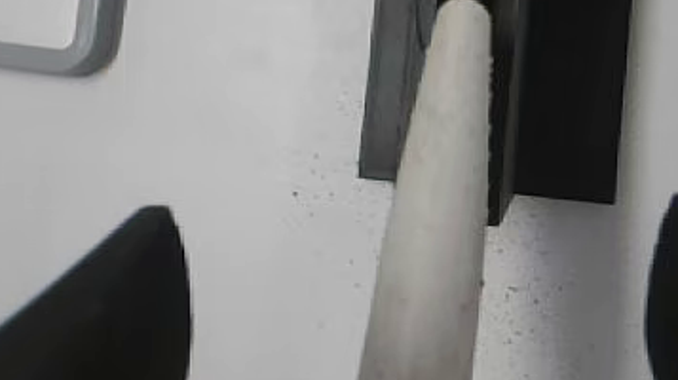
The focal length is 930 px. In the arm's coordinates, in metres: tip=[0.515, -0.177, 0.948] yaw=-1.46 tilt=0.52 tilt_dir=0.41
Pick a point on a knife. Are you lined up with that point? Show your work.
Knife: at (424, 289)
Going straight down, the gripper lands at: (443, 256)
Error right in the picture ≈ -0.003 m
Error up in the picture ≈ -0.005 m
Picture right, in the arm's axes = (cos(yaw), sin(yaw)) = (cos(-1.46), sin(-1.46)) = (0.111, -0.994)
Picture up, in the arm's axes = (-sin(yaw), cos(yaw)) = (0.994, 0.111)
Move = error right × picture right + error up × picture up = -0.003 × (0.111, -0.994) + (-0.005) × (0.994, 0.111) = (-0.005, 0.002) m
Target = tip + move = (0.515, -0.177) + (-0.005, 0.002) = (0.510, -0.175) m
Distance to move = √((-0.005)² + 0.002²) = 0.005 m
Lined up (within 0.02 m)? 0.005 < 0.02, so yes
